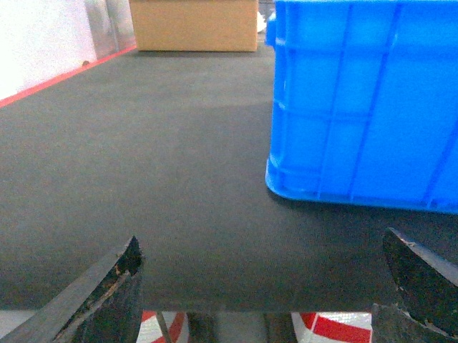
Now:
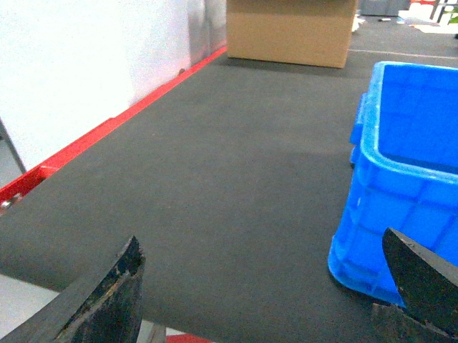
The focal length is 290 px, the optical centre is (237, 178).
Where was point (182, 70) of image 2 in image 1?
[86, 62]
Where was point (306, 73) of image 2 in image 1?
[221, 56]
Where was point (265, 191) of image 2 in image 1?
[187, 138]
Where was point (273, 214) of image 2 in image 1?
[197, 155]
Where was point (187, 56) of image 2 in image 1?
[91, 48]
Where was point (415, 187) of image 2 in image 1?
[339, 25]
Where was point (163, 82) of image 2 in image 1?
[63, 72]
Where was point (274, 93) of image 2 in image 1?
[190, 70]
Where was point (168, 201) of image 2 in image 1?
[66, 161]
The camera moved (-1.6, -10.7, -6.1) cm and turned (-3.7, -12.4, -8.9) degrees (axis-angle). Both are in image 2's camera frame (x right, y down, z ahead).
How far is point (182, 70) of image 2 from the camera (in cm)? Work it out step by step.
In image 1: (86, 62)
Lens distortion: small
With the camera's turn undone = (86, 62) rotated by (3.7, 12.4, 8.9) degrees = (175, 33)
Parallax in y = 33 − 70 = -37 px
Pixels from centre = 33 − 178 = -145 px
Depth = (focal length × move down − pixels from centre × move ahead) / parallax = (290 × (-10.7) − (-145) × (-6.1)) / (-37) = (-3103 − 884.5) / (-37) = -3987.5 / (-37) = 107.8 cm
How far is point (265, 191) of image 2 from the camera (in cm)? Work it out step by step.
In image 1: (187, 138)
Lens distortion: small
With the camera's turn undone = (187, 138) rotated by (3.7, 12.4, 8.9) degrees = (258, 117)
Parallax in y = 117 − 191 = -74 px
Pixels from centre = 117 − 178 = -61 px
Depth = (focal length × move down − pixels from centre × move ahead) / parallax = (290 × (-10.7) − (-61) × (-6.1)) / (-74) = (-3103 − 372.1) / (-74) = -3475.1 / (-74) = 47.0 cm
